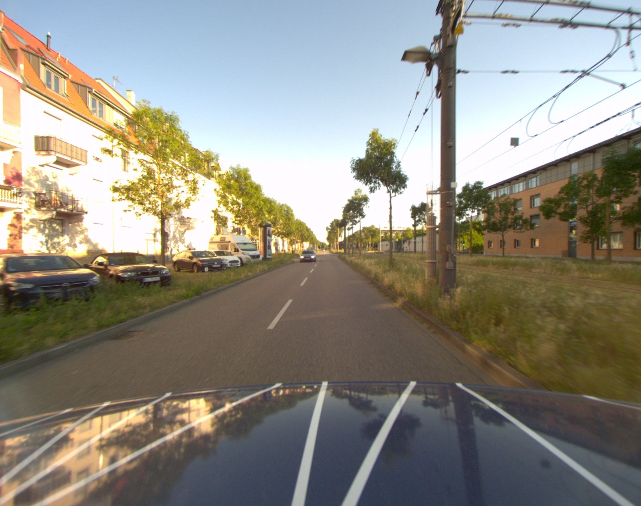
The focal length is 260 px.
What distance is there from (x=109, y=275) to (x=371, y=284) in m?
9.48

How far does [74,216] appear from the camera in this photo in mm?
17770

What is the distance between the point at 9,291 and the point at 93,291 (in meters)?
1.39

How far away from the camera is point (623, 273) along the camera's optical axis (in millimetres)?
11280

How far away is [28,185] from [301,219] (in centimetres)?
5727

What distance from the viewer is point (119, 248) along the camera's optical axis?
72.5ft

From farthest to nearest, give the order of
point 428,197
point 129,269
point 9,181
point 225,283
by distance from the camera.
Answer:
1. point 9,181
2. point 225,283
3. point 129,269
4. point 428,197

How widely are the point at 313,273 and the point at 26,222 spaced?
55.5 ft

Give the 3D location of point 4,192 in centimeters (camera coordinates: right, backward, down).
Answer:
(-1607, -1360, -306)

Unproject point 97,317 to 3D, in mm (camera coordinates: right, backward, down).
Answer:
(-4453, -5332, 1297)

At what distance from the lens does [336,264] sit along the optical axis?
26225 millimetres

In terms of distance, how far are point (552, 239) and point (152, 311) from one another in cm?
4902

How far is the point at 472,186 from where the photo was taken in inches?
999

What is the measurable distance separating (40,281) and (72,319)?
5.58ft

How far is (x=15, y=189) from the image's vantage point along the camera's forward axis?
1407 cm

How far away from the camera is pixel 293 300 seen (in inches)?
341

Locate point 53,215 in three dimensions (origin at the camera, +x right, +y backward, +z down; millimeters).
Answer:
(-16017, -16032, -2254)

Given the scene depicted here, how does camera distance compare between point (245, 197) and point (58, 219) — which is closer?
point (58, 219)

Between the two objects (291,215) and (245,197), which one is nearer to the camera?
(245,197)

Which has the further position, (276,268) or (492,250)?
(492,250)

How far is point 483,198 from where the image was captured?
78.6 feet

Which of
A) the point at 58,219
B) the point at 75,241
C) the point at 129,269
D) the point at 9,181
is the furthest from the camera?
the point at 75,241

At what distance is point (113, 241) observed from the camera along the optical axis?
2142 centimetres
